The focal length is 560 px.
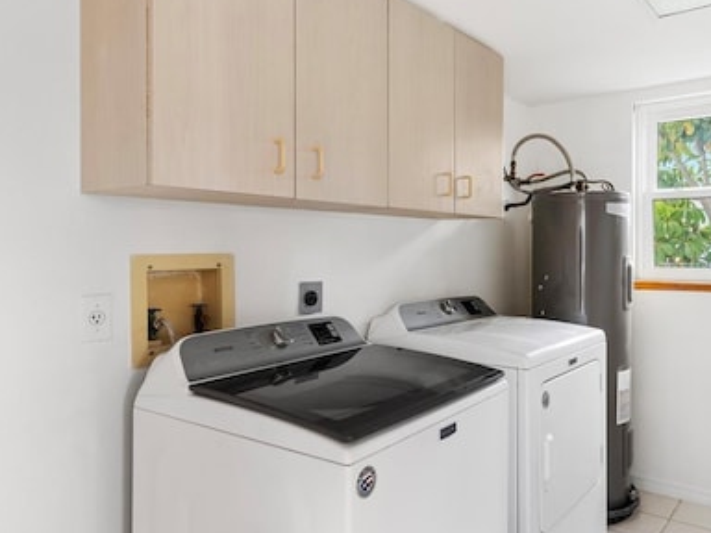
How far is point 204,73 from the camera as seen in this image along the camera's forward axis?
136 centimetres

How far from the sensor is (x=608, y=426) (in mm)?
2529

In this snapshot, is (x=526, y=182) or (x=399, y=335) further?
(x=526, y=182)

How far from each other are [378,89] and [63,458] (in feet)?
4.39

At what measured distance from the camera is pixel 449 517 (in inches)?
56.3

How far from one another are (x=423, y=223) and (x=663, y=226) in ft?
4.55

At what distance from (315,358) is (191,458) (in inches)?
19.6

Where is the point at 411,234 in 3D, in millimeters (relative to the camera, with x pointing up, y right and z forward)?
(144, 260, 2486)

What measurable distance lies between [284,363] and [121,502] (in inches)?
21.6

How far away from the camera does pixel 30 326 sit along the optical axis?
4.87 ft

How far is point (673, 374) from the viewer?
274cm

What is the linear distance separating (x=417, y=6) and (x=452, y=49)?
230 millimetres

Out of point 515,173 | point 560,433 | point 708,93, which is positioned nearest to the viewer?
point 560,433

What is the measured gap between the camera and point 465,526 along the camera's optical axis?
1494mm

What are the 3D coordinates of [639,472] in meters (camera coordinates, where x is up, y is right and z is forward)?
(-1.12, 1.54, 2.89)

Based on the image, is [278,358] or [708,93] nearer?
[278,358]

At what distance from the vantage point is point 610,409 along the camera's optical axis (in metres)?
2.52

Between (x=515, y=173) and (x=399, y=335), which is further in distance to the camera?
(x=515, y=173)

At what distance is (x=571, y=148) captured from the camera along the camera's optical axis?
10.0 ft

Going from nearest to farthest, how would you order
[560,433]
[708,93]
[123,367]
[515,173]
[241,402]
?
[241,402] → [123,367] → [560,433] → [708,93] → [515,173]

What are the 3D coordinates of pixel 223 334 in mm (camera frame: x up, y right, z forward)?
(-189, -362, 1674)

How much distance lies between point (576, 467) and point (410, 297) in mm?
960

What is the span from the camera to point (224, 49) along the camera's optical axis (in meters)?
1.39
